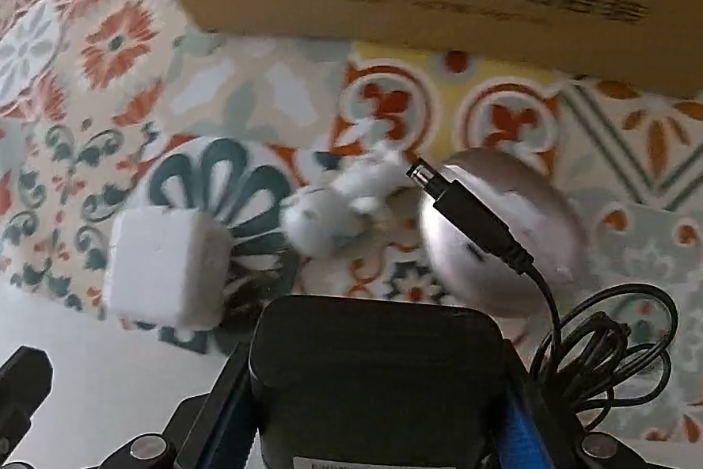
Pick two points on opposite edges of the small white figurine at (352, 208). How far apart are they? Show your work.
True size ≈ 2.3 cm
Opposite edges: (333, 175), (366, 231)
Size in the image = √((366 - 333)² + (231 - 175)²) = 65 px
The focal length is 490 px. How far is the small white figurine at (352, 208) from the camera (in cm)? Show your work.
Depth = focal length × true size / size in the image = 490 × 2.3 / 65 = 17.3 cm
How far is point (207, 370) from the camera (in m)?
0.190
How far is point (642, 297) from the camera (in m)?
0.171
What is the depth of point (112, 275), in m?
0.170
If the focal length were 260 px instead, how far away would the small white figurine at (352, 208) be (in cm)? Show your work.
Depth = focal length × true size / size in the image = 260 × 2.3 / 65 = 9.2 cm
